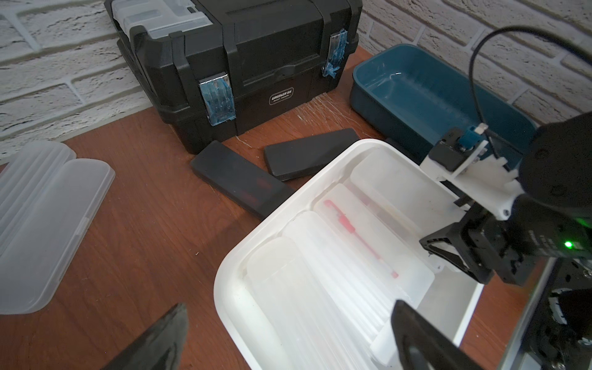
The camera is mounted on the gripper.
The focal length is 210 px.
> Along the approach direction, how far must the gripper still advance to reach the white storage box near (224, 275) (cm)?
11.3 centimetres
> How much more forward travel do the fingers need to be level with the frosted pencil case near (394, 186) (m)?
0.256 metres
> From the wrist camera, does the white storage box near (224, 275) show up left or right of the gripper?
left
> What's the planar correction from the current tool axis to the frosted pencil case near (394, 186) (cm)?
17.5 centimetres right, then 6.4 centimetres down
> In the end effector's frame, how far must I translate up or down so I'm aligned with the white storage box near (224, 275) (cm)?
10.4 centimetres down
